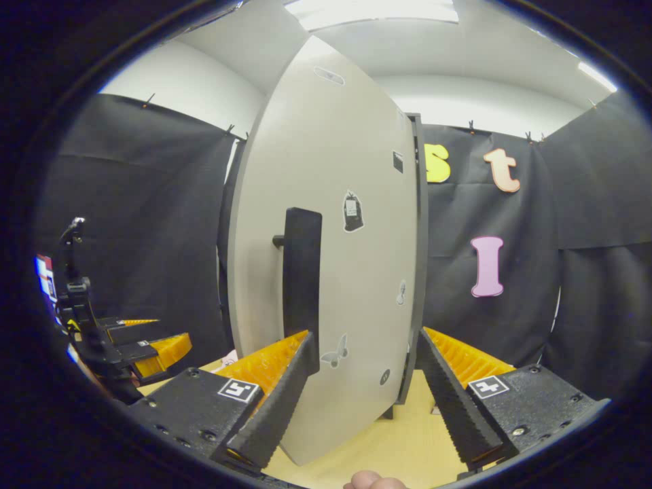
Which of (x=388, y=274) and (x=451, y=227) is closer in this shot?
(x=388, y=274)

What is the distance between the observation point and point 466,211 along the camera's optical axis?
80.8 centimetres

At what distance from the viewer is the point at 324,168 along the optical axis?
0.726 ft

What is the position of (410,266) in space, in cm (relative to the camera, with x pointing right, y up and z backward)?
(15.2, -4.5, -37.0)

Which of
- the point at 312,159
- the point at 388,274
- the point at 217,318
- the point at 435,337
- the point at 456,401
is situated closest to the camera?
the point at 456,401

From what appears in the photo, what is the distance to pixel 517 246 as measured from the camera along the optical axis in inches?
27.13

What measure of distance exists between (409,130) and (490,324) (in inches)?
36.62

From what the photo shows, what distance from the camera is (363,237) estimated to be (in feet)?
0.881

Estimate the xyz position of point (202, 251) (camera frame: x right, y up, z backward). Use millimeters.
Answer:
(-670, -38, -1042)

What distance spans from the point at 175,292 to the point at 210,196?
60.8 cm

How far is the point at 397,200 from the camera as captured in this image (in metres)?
0.336

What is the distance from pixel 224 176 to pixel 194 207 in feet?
0.971

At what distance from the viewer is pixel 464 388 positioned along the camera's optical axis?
0.062 meters

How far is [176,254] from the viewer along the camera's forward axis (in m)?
0.897

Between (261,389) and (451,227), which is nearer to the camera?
(261,389)

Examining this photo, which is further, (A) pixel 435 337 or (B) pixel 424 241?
(B) pixel 424 241

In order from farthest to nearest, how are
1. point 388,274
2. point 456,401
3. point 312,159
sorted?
point 388,274
point 312,159
point 456,401

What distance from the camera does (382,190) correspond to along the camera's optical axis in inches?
11.89

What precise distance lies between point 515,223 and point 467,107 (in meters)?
0.820

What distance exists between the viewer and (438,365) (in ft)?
0.299

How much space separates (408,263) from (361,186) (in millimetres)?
187

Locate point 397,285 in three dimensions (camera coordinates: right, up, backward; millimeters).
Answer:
(116, -77, -335)

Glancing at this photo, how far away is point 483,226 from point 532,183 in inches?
16.56
